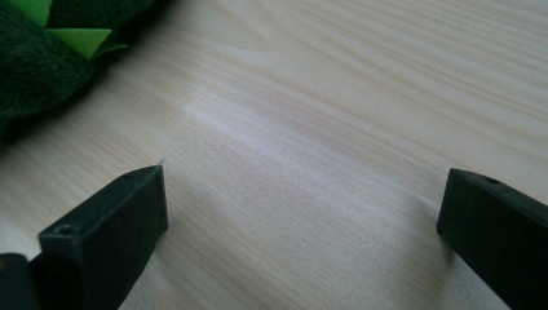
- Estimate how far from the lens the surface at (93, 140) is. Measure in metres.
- around 0.11 metres
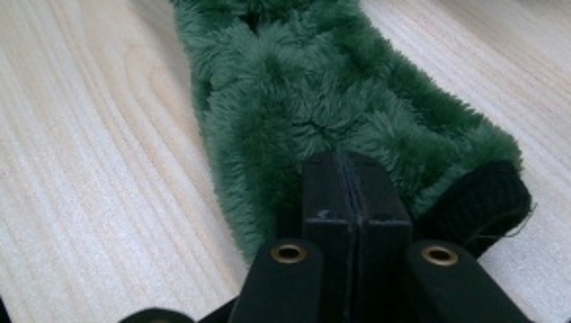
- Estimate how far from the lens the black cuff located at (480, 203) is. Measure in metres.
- around 0.08 metres
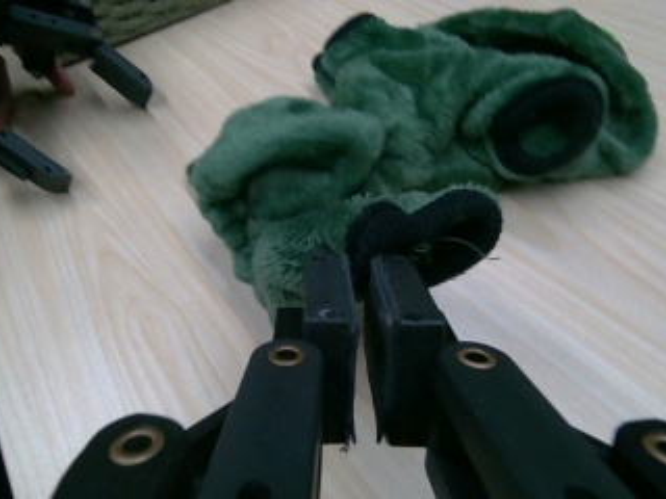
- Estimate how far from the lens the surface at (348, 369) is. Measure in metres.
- around 0.07 metres
